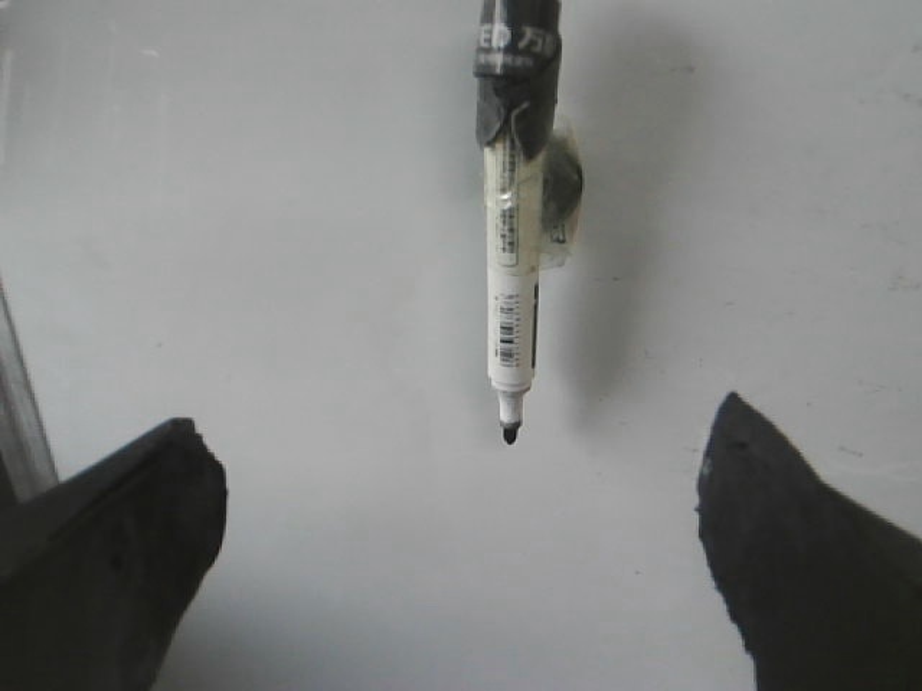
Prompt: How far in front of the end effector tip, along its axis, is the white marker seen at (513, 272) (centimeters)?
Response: Still 9.2 centimeters.

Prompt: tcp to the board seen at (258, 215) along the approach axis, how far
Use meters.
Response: Close to 0.131 meters.

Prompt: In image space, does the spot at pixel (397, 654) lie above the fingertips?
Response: No.

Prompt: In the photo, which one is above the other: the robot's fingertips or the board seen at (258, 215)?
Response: In the photo, the board seen at (258, 215) is above the robot's fingertips.

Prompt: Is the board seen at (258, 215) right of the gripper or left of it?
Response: Looks like left.

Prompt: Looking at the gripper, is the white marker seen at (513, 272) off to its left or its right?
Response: For the white marker seen at (513, 272), it's right.

